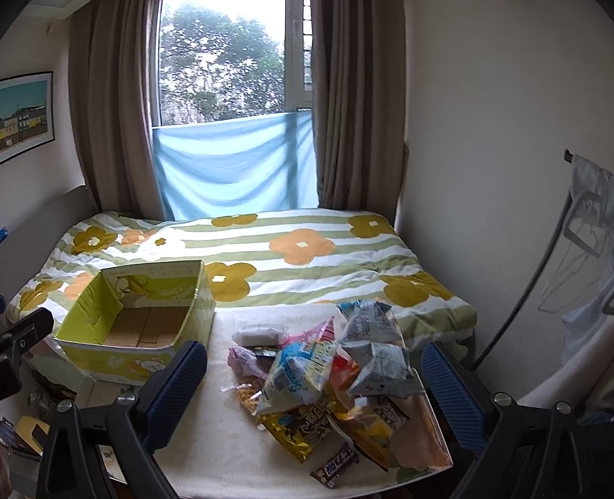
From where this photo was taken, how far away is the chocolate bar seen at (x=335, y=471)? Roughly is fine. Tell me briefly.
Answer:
24 cm from the camera.
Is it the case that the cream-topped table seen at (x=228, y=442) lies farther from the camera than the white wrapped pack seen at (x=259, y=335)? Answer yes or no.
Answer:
no
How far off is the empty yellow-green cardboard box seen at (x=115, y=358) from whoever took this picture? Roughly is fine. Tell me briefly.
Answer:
Estimated at 31 cm.
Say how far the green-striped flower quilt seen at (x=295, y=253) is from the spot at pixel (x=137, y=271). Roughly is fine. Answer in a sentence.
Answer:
I'd say 67 cm.
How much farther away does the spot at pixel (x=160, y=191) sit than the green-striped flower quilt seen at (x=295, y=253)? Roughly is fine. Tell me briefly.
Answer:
43 cm more distance.
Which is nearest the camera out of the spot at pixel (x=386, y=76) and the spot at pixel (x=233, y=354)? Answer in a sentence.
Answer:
The spot at pixel (x=233, y=354) is nearer.
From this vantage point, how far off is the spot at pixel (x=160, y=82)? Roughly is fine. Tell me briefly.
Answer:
128 cm.
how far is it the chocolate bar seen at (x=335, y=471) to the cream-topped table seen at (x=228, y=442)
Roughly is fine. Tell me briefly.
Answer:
Just about 16 cm.
